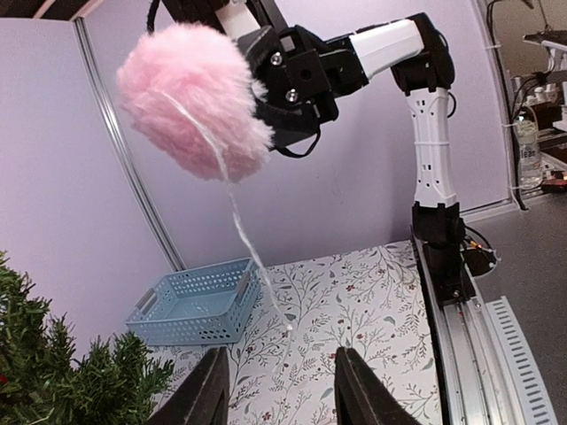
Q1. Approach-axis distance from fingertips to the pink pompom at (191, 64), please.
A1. Approximately 23 millimeters.

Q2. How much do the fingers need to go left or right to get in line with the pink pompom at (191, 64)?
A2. Maybe 25 millimeters to the left.

